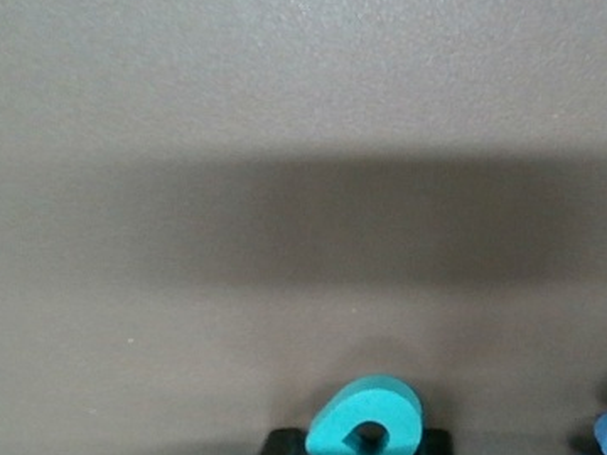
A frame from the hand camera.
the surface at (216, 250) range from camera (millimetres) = 146
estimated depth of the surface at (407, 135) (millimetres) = 135
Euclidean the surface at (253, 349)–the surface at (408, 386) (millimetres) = 36
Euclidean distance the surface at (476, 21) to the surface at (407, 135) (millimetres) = 27
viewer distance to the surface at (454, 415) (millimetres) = 148
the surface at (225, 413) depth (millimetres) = 155
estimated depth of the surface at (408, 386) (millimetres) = 148
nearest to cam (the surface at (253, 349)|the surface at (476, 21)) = surface at (476, 21)
